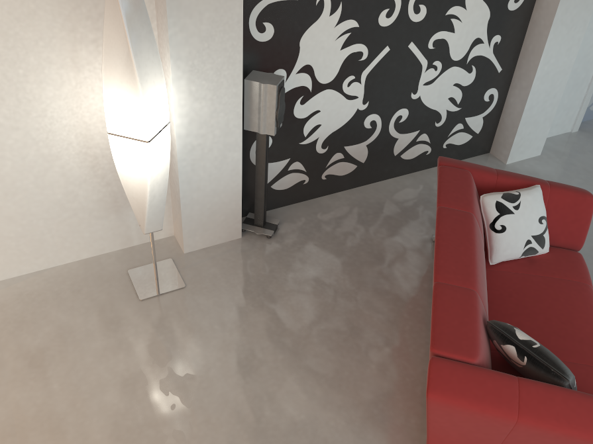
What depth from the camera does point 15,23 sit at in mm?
2727

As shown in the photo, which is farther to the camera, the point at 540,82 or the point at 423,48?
the point at 540,82

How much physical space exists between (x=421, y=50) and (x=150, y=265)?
2.30m

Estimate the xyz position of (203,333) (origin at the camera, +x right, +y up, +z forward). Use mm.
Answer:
(-515, -618, 3282)

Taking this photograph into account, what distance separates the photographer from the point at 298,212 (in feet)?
13.8

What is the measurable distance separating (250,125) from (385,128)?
122 centimetres

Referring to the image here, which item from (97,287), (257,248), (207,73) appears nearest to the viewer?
(207,73)

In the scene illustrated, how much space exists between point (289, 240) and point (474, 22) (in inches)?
78.6

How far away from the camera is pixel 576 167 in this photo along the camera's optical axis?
4.93 m

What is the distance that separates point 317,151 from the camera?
4085mm

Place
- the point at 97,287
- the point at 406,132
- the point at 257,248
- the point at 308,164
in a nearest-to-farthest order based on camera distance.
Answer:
the point at 97,287 → the point at 257,248 → the point at 308,164 → the point at 406,132

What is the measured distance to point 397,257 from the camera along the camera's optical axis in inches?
153

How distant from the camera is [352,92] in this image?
3927 millimetres

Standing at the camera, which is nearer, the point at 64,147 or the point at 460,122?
the point at 64,147

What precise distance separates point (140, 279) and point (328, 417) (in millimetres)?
1425

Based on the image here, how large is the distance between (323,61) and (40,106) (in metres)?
1.67

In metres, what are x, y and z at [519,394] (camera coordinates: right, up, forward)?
(0.84, -0.66, 2.24)

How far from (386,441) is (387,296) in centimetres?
98

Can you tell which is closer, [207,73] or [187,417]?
[187,417]

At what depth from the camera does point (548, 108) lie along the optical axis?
4.72 m

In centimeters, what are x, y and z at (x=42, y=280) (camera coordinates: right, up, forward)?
(-152, -35, 352)

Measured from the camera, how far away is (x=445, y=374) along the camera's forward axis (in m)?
2.27

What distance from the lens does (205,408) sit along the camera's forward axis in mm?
2910
